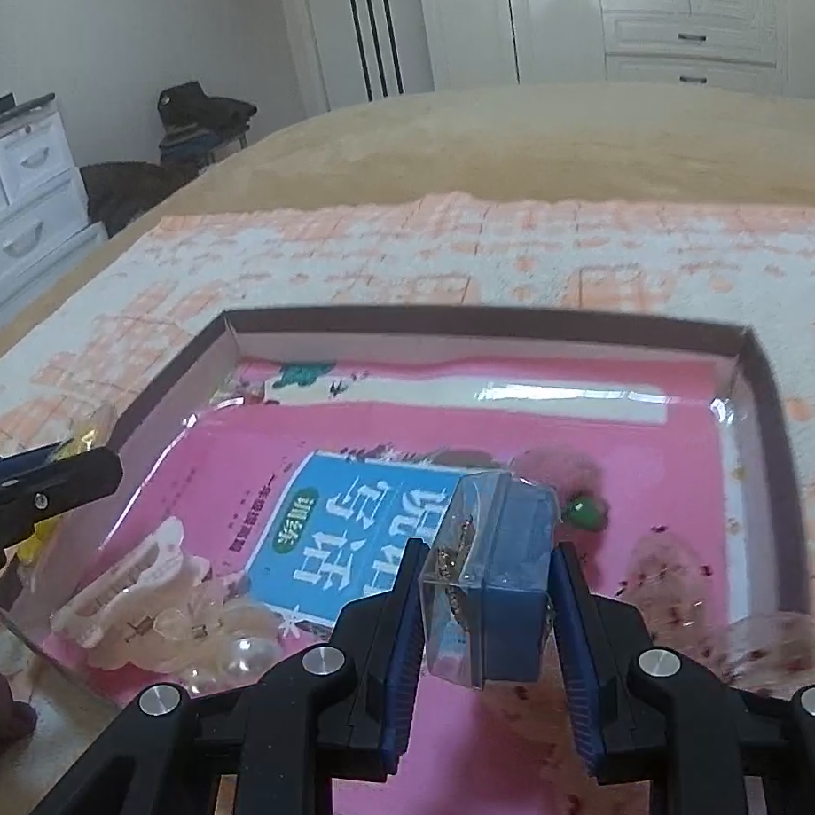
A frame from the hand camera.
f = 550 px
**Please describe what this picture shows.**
The picture shows a black two-jaw gripper above a shallow, pink-bottomed box containing hair accessories, set on a patterned cloth in a room with white drawers and cabinets.

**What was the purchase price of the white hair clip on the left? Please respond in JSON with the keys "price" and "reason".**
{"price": null, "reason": "The purchase price cannot be determined from the photo."}

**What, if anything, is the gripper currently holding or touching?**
The gripper is holding a small clear plastic box with a blue part inside.

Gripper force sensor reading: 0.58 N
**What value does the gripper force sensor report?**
The gripper force sensor reports 0.58 N.

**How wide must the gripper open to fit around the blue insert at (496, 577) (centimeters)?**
2.5

